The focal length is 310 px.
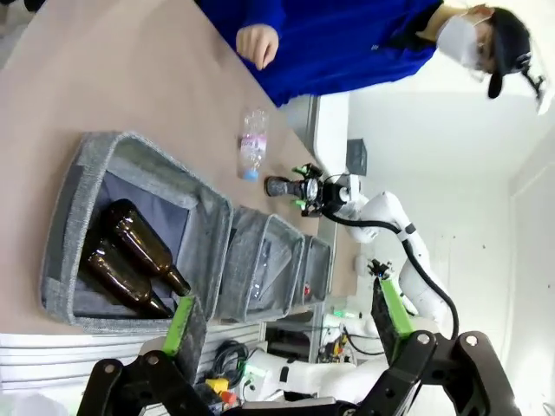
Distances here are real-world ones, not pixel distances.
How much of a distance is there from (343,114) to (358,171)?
605 millimetres

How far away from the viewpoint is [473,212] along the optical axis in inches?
120.82

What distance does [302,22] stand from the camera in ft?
2.02

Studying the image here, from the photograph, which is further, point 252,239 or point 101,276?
point 252,239

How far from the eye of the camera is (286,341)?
7.822ft

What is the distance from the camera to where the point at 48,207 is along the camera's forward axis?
294 millimetres

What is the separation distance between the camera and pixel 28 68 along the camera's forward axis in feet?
0.80

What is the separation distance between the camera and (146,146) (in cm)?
34.0

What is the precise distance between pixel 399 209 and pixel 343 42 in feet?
1.61

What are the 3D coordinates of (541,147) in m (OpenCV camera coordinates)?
(2.338, -0.575, 2.036)

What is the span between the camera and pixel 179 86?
19.64 inches

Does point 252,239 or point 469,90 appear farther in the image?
point 469,90

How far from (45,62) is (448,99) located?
2.37 m

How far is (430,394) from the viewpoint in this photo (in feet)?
8.07

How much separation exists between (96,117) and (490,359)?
44.5 cm

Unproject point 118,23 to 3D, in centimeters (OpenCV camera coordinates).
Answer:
(-23.0, -27.3, 35.5)

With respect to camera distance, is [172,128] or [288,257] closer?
[172,128]

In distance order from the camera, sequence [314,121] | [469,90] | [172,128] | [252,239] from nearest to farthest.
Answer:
1. [172,128]
2. [252,239]
3. [314,121]
4. [469,90]

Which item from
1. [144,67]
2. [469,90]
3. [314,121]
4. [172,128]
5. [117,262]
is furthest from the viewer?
[469,90]

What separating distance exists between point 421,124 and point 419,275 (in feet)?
6.40

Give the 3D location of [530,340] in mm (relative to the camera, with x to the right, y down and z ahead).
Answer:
(2379, 1201, 2087)

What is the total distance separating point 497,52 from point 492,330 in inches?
134.86

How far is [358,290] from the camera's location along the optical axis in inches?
129.62
